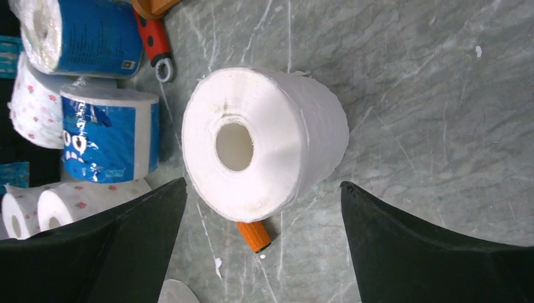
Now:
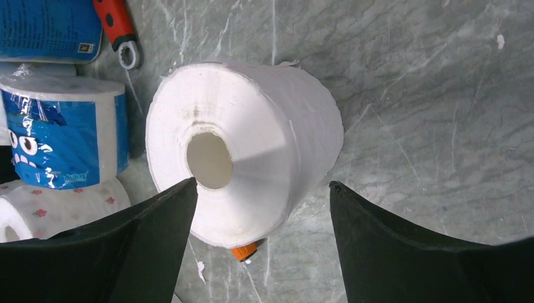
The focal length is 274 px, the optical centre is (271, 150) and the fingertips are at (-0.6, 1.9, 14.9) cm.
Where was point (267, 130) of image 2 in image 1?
[283, 118]
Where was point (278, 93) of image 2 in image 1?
[292, 90]
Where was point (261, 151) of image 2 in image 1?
[278, 137]
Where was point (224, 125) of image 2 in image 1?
[248, 116]
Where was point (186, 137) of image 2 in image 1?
[216, 127]
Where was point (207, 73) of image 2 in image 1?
[236, 75]
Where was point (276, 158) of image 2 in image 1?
[289, 142]
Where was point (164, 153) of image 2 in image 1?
[196, 142]
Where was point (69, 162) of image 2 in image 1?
[110, 159]
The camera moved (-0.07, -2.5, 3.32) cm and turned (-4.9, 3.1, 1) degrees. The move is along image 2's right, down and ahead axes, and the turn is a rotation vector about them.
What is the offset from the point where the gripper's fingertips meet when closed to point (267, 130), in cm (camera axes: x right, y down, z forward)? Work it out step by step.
Same point in image 1: (283, 118)
Lens distortion: small
Without the rotation = (283, 118) rotated by (4.9, -3.1, -1) degrees = (267, 94)
Parallax in y = 94 - 130 = -36 px
Pixels from centre = 94 - 150 = -56 px
Depth = (focal length * move down - pixels from centre * move ahead) / parallax = (274 * (-2.5) - (-56) * 3.32) / (-36) = (-685 - (-185.92)) / (-36) = -499.08 / (-36) = 13.9 cm
Right of the camera = (x - centre x) * depth / focal length = (267 - 271) * 13.9 / 274 = -0.2 cm
Down from the camera = (y - centre y) * depth / focal length = (130 - 150) * 13.9 / 274 = -1.0 cm
Offset = (right, down, depth) - fingertips = (-0.2, -1.0, 13.9) - (-0.6, 1.9, 14.9) = (0.4, -2.9, -1.0) cm
Between the fingers? no
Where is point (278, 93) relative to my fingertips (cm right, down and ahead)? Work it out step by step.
Same point in image 1: (292, 90)
Lens distortion: small
Without the rotation = (292, 90) rotated by (4.9, -3.1, -1) degrees = (276, 65)
Parallax in y = 65 - 93 = -28 px
Pixels from centre = 65 - 150 = -85 px
Depth = (focal length * move down - pixels from centre * move ahead) / parallax = (274 * (-2.5) - (-85) * 3.32) / (-28) = (-685 - (-282.2)) / (-28) = -402.8 / (-28) = 14.4 cm
Right of the camera = (x - centre x) * depth / focal length = (278 - 271) * 14.4 / 274 = 0.4 cm
Down from the camera = (y - centre y) * depth / focal length = (93 - 150) * 14.4 / 274 = -3.0 cm
Offset = (right, down, depth) - fingertips = (0.4, -3.0, 14.4) - (-0.6, 1.9, 14.9) = (1.0, -4.9, -0.5) cm
Between the fingers? no
